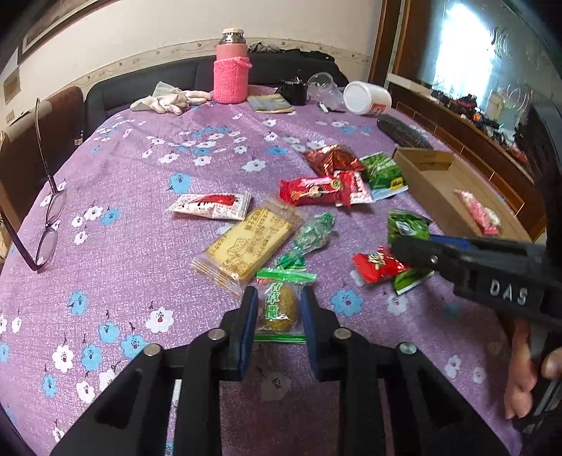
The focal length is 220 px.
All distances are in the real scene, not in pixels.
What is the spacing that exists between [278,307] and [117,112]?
5.043ft

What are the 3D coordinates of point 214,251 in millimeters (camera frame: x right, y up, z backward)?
(-46, -11, -147)

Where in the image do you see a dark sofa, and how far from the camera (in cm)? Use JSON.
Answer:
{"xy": [146, 91], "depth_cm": 92.5}

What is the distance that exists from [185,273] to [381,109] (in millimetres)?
540

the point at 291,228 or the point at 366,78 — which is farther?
the point at 366,78

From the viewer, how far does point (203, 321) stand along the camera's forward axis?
124 mm

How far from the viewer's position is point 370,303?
14.2 cm

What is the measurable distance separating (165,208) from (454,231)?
0.305 meters

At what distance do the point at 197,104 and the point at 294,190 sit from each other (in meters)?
0.383

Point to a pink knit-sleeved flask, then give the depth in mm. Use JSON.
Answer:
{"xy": [231, 66], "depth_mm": 345}

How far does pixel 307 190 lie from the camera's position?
7.60 inches

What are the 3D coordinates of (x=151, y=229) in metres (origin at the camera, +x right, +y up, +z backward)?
(-0.112, 0.006, -0.167)

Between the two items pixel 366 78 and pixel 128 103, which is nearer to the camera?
pixel 128 103

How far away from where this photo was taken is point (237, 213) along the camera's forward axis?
171 mm

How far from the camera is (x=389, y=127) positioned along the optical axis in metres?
0.359

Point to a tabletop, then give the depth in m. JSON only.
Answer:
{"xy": [147, 218], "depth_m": 0.174}

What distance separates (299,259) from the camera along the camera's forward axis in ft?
0.525

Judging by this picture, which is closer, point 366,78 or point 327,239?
point 327,239

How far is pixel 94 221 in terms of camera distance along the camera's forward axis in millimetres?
163

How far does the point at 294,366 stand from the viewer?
4.38 inches
